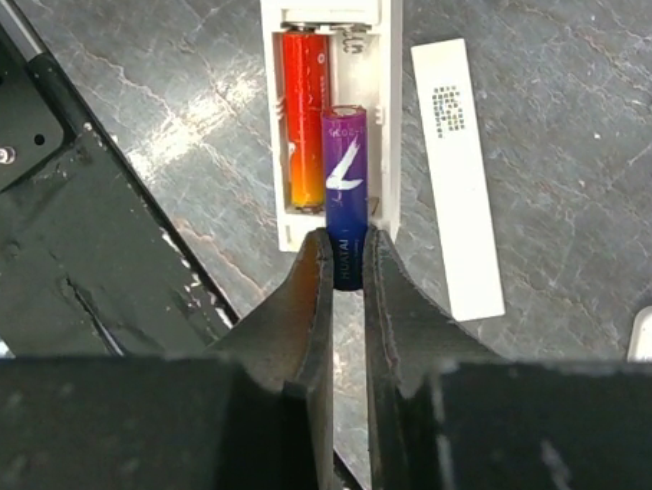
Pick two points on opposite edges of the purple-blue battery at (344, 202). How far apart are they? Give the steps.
True size ≈ 4.0 cm
Edge pixels: (344, 105), (344, 289)
Size in the image = 289 - 105 = 184 px
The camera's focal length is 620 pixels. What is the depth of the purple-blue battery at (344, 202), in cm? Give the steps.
Depth = focal length · true size / size in the image = 620 · 4.0 / 184 = 13.5 cm
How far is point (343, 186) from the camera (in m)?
0.137
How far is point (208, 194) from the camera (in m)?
0.345
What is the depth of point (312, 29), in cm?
13.7
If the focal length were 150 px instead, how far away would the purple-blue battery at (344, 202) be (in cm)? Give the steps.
Depth = focal length · true size / size in the image = 150 · 4.0 / 184 = 3.3 cm
